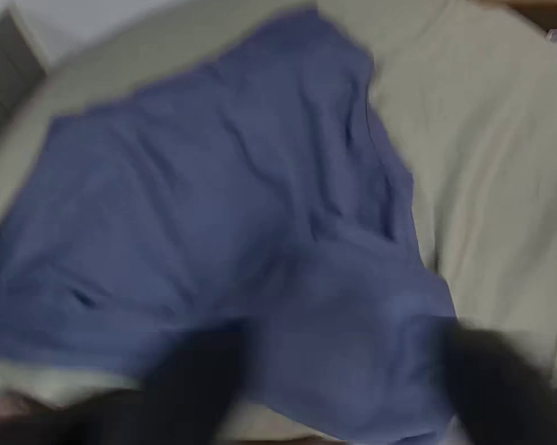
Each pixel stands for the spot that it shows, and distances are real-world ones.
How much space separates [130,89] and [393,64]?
46.7 cm

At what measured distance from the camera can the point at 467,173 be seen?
0.25 m

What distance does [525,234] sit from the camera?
205 millimetres

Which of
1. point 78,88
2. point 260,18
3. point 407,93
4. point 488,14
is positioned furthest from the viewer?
point 78,88

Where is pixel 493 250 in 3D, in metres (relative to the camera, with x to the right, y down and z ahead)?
(0.164, 0.025, 0.209)

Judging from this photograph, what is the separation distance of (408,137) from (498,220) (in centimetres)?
12.4

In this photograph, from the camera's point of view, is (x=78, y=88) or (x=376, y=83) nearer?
(x=376, y=83)

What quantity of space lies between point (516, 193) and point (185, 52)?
0.61m

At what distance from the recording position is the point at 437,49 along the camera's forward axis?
1.185 ft

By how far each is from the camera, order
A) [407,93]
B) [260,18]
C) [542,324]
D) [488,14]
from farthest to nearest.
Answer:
[260,18]
[488,14]
[407,93]
[542,324]

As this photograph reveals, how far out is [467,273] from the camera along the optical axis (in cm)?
20.8

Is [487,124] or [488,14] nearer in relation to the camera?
[487,124]

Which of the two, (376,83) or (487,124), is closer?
(487,124)

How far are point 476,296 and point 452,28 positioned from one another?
0.42 metres

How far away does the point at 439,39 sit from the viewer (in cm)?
37.5

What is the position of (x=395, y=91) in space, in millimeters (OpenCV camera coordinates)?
(133, -152, 332)

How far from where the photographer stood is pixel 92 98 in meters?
0.59

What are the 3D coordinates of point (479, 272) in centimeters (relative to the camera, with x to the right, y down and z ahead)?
(14.7, 4.1, 20.5)

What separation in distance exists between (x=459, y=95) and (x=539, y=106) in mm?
100

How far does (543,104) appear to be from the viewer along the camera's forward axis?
0.858 feet

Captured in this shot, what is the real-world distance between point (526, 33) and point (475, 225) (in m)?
0.40

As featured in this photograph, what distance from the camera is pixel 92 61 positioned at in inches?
30.34

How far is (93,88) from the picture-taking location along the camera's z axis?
0.62m
